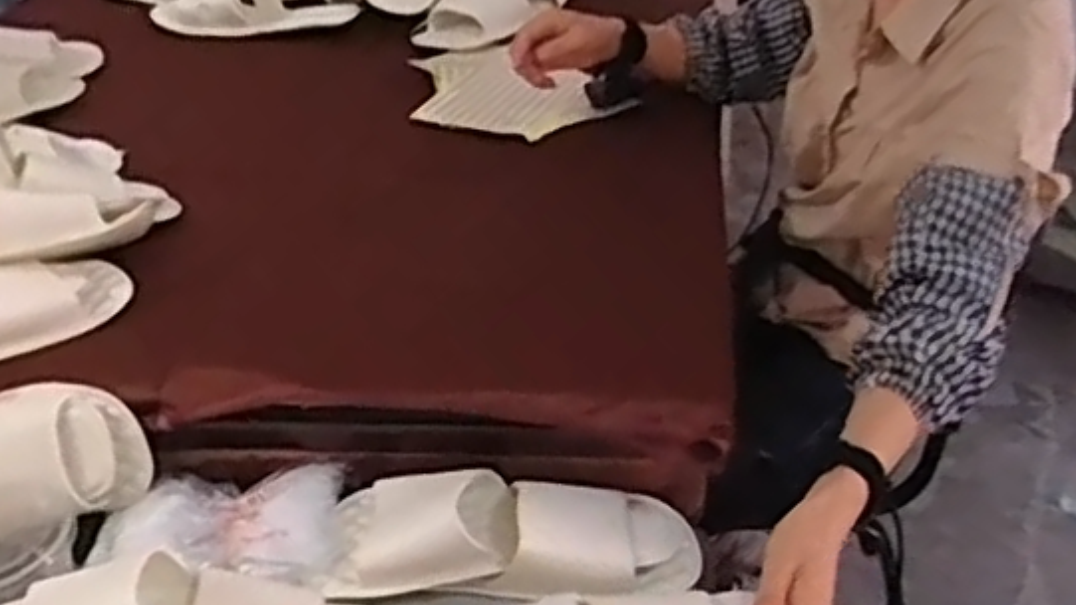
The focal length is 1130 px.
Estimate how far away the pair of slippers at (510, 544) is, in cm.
84.5
